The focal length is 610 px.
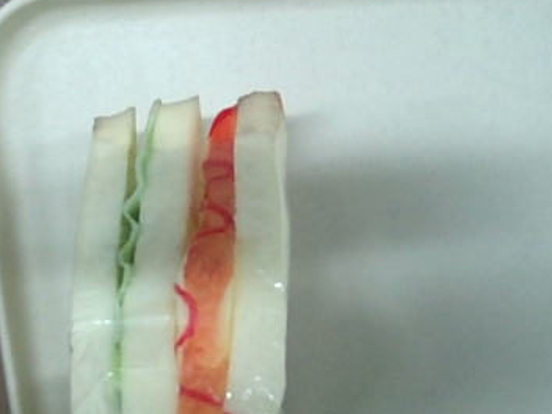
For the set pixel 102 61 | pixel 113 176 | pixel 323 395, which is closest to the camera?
pixel 113 176

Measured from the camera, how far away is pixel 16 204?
0.196 meters

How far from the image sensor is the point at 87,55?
0.191 metres

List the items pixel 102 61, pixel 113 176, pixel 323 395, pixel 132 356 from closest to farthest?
pixel 132 356 < pixel 113 176 < pixel 102 61 < pixel 323 395

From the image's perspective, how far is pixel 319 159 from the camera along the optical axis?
0.670 feet

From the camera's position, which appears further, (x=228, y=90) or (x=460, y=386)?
(x=460, y=386)

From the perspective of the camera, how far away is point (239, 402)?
11.5 cm

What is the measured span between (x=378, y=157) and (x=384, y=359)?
7.2 cm

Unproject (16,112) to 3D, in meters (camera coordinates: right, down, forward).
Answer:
(-0.083, -0.030, 0.192)

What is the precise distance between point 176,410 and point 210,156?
62 mm

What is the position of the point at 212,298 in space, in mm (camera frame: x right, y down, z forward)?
(-13, 19, 124)

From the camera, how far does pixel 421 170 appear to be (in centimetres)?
20.8

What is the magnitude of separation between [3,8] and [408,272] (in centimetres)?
15.7

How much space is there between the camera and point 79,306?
0.421 feet

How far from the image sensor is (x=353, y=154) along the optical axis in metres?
0.205

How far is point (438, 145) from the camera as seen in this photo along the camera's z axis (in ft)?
0.681

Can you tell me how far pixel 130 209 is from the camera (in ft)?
0.457

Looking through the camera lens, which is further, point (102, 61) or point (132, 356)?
point (102, 61)

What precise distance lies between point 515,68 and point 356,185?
0.206 ft

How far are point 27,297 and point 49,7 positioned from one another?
95mm

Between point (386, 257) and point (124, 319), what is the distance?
0.366 feet

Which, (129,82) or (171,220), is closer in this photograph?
(171,220)

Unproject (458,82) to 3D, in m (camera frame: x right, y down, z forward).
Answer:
(0.059, -0.040, 0.205)
